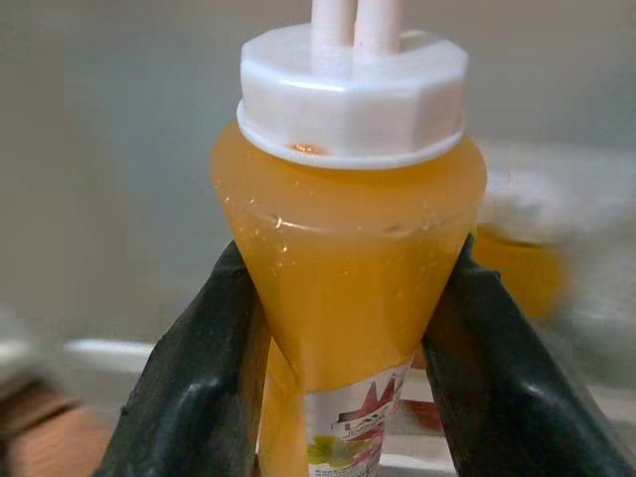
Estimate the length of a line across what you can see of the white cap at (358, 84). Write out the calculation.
Actual span ≈ 3.4 cm
Edge pixels: (241, 84), (463, 84)
Span in pixels = 463 - 241 = 222 px
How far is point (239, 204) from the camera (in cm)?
6.0
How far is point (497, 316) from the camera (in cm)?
6.2
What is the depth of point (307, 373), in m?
0.080
